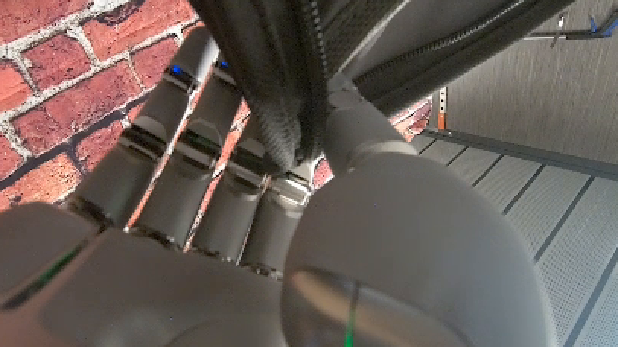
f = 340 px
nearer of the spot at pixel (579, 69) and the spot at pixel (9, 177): The spot at pixel (9, 177)
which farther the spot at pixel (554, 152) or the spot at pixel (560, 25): The spot at pixel (554, 152)
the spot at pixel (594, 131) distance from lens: 6.6 feet
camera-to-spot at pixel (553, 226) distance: 6.0 feet
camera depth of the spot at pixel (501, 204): 6.5 feet
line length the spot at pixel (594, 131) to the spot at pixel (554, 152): 0.7 feet
